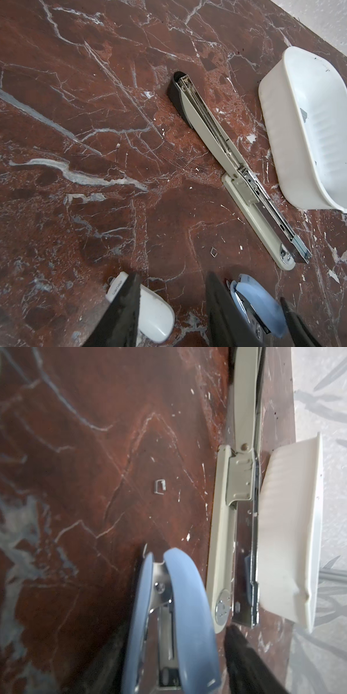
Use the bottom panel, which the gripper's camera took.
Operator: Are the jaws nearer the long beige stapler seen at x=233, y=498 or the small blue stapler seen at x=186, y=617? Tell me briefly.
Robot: It's the small blue stapler.
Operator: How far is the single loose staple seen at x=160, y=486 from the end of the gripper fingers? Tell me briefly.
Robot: Distance is 74 millimetres.
